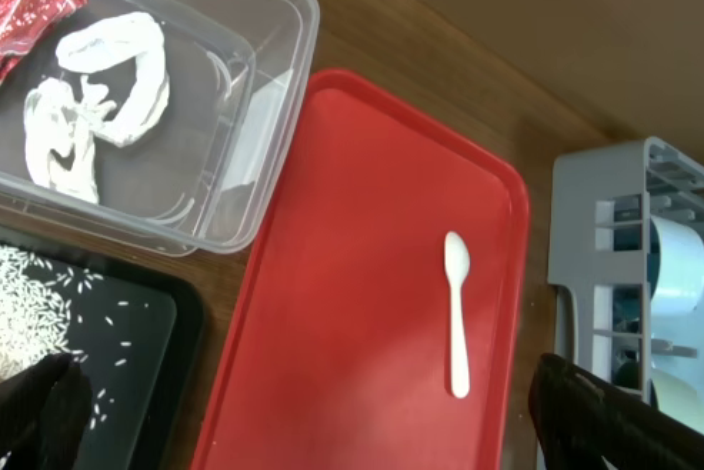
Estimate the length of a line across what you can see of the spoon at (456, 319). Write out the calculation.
Real size ≈ 15.6 cm
Edges: (456, 234), (456, 397)
Apparent size = 397 - 234 = 163 px
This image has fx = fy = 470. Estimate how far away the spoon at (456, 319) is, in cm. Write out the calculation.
Depth = focal length * real size / apparent size = 470 * 15.6 / 163 = 45.0 cm
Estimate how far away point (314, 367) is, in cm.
37.7
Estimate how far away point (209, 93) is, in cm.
36.4
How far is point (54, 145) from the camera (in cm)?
29.2
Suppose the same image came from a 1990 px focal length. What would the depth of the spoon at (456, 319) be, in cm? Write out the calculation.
Depth = focal length * real size / apparent size = 1990 * 15.6 / 163 = 190.5 cm
